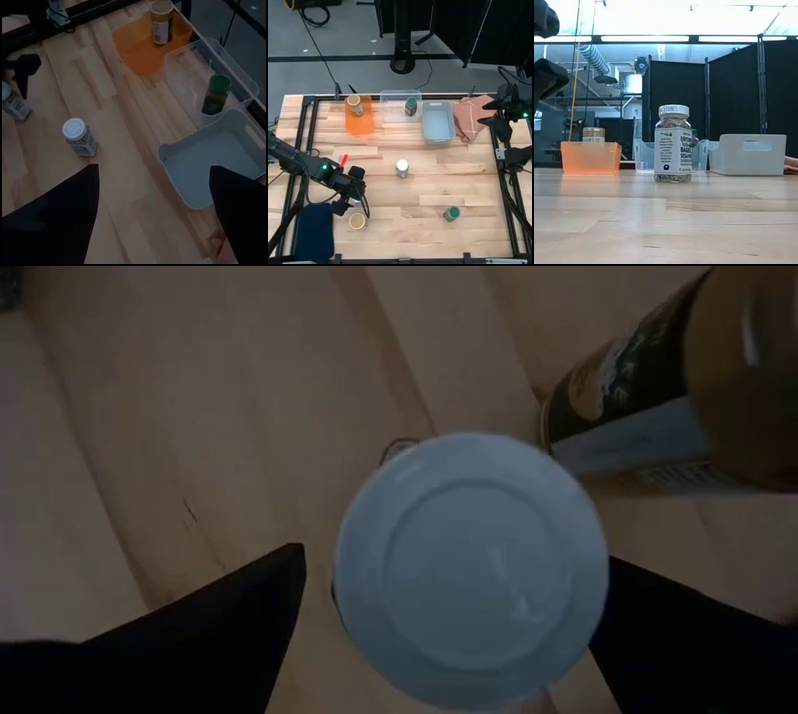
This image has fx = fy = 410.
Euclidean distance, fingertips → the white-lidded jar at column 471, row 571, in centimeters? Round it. roughly 5 cm
